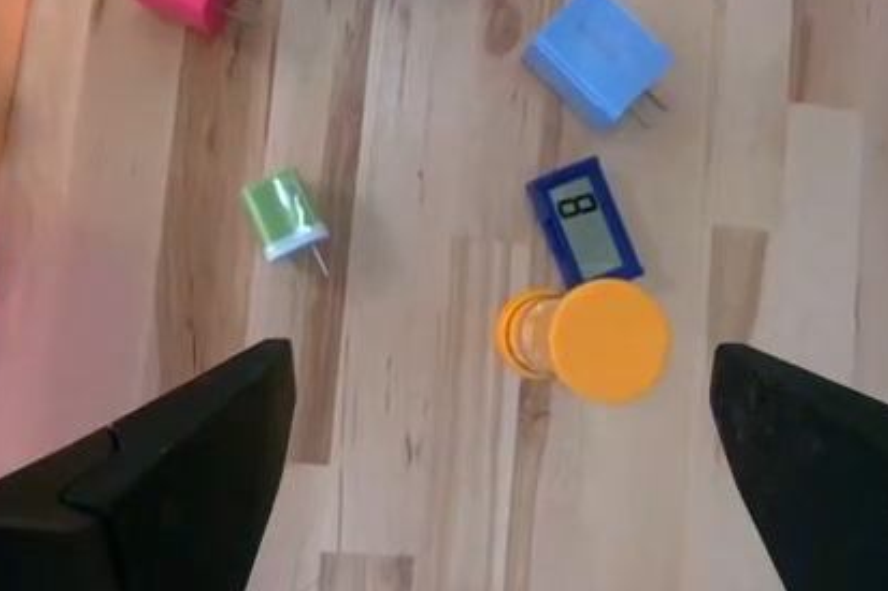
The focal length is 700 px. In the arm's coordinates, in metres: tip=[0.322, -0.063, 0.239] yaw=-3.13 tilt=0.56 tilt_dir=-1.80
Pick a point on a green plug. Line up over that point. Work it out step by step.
Green plug: at (276, 213)
Spot straight below the gripper: (391, 396)
Gap right in the picture: about -0.054 m
Gap up in the picture: about 0.078 m
Picture right, in the arm's axes = (cos(yaw), sin(yaw)) = (cos(-3.13), sin(-3.13)) = (-1.000, -0.012)
Picture up, in the arm's axes = (-sin(yaw), cos(yaw)) = (0.012, -1.000)
Move = gap right * picture right + gap up * picture up = -0.054 * (-1.000, -0.012) + 0.078 * (0.012, -1.000) = (0.055, -0.077) m
New position = tip + move = (0.322, -0.063) + (0.055, -0.077) = (0.377, -0.140) m
Length of the move = sqrt(0.055^2 + (-0.077)^2) = 0.095 m
Lined up to begin with (within 0.02 m)? 0.095 >= 0.02, so no
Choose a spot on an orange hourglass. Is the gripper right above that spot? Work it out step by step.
Orange hourglass: at (583, 338)
Spot straight below the gripper: (391, 396)
Gap right in the picture: about 0.059 m
Gap up in the picture: about 0.019 m
Picture right, in the arm's axes = (cos(yaw), sin(yaw)) = (cos(-3.13), sin(-3.13)) = (-1.000, -0.012)
Picture up, in the arm's axes = (-sin(yaw), cos(yaw)) = (0.012, -1.000)
Move = gap right * picture right + gap up * picture up = 0.059 * (-1.000, -0.012) + 0.019 * (0.012, -1.000) = (-0.059, -0.020) m
New position = tip + move = (0.322, -0.063) + (-0.059, -0.020) = (0.263, -0.083) m
Length of the move = sqrt((-0.059)^2 + (-0.020)^2) = 0.062 m
Lined up (within 0.02 m)? 0.062 >= 0.02, so no
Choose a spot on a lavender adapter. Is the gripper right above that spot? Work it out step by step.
Lavender adapter: at (598, 52)
Spot straight below the gripper: (391, 396)
Gap right in the picture: about 0.092 m
Gap up in the picture: about 0.158 m
Picture right, in the arm's axes = (cos(yaw), sin(yaw)) = (cos(-3.13), sin(-3.13)) = (-1.000, -0.012)
Picture up, in the arm's axes = (-sin(yaw), cos(yaw)) = (0.012, -1.000)
Move = gap right * picture right + gap up * picture up = 0.092 * (-1.000, -0.012) + 0.158 * (0.012, -1.000) = (-0.090, -0.159) m
New position = tip + move = (0.322, -0.063) + (-0.090, -0.159) = (0.232, -0.222) m
Length of the move = sqrt((-0.090)^2 + (-0.159)^2) = 0.183 m
Lined up (within 0.02 m)? 0.183 >= 0.02, so no
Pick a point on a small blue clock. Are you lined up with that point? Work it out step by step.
Small blue clock: at (588, 224)
Spot straight below the gripper: (391, 396)
Gap right in the picture: about 0.092 m
Gap up in the picture: about 0.081 m
Picture right, in the arm's axes = (cos(yaw), sin(yaw)) = (cos(-3.13), sin(-3.13)) = (-1.000, -0.012)
Picture up, in the arm's axes = (-sin(yaw), cos(yaw)) = (0.012, -1.000)
Move = gap right * picture right + gap up * picture up = 0.092 * (-1.000, -0.012) + 0.081 * (0.012, -1.000) = (-0.091, -0.082) m
New position = tip + move = (0.322, -0.063) + (-0.091, -0.082) = (0.231, -0.145) m
Length of the move = sqrt((-0.091)^2 + (-0.082)^2) = 0.122 m
Lined up (within 0.02 m)? 0.122 >= 0.02, so no
